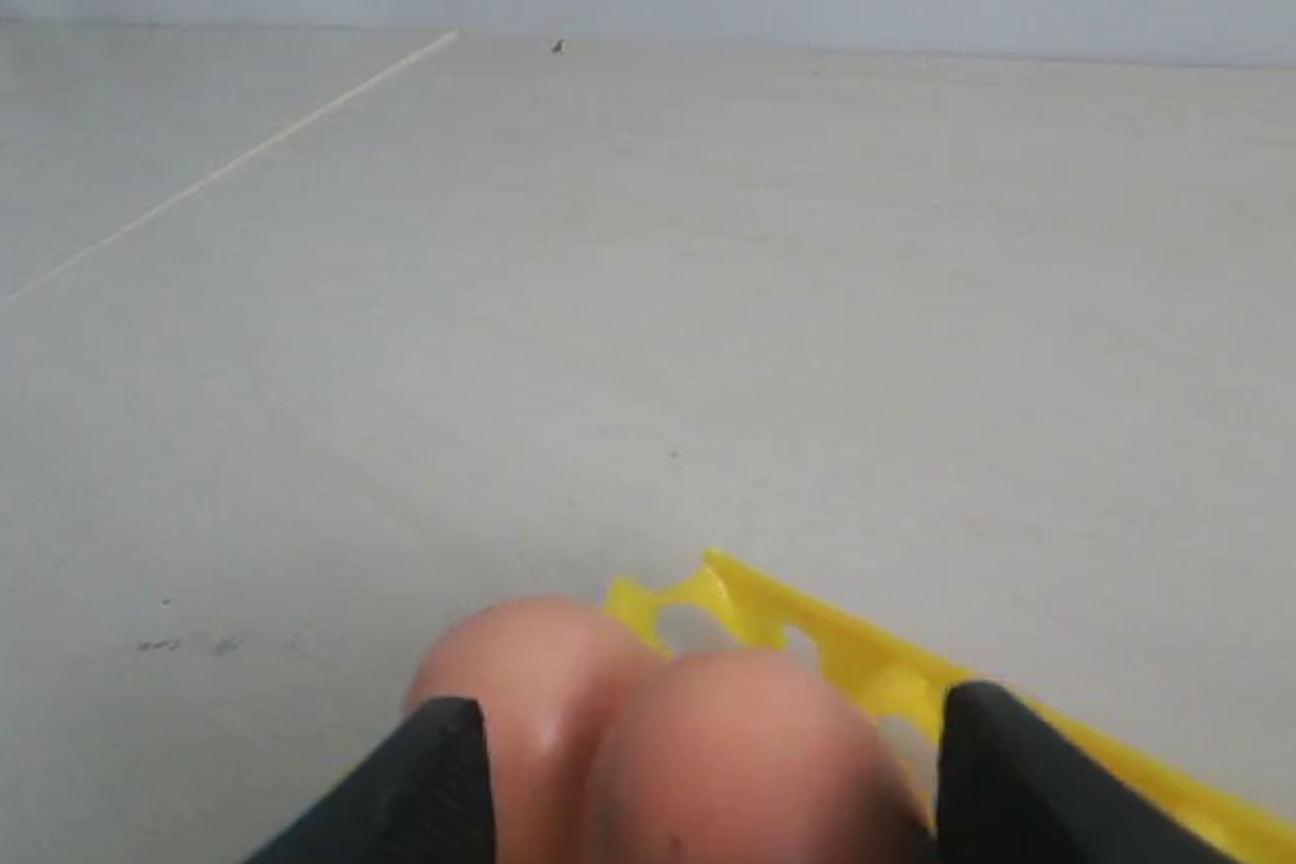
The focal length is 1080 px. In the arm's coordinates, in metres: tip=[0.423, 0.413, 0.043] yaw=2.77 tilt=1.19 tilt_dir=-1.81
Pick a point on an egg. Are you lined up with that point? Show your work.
Egg: pixel (757, 843)
Spot straight below the gripper: (712, 771)
Offset right in the image ≈ 0.006 m
Offset up in the image ≈ -0.012 m
Image right, in the arm's axes = (cos(yaw), sin(yaw)) = (cos(2.77), sin(2.77)) = (-0.932, 0.363)
Image up, in the arm's axes = (-sin(yaw), cos(yaw)) = (-0.363, -0.932)
Move = offset right · image right + offset up · image up = 0.006 · (-0.932, 0.363) + (-0.012) · (-0.363, -0.932) = (-0.001, 0.013) m
Goal = tip + move = (0.423, 0.413) + (-0.001, 0.013) = (0.422, 0.426) m
Distance to move = √((-0.001)² + 0.013²) = 0.013 m
Lined up (within 0.02 m)? 0.013 < 0.02, so yes
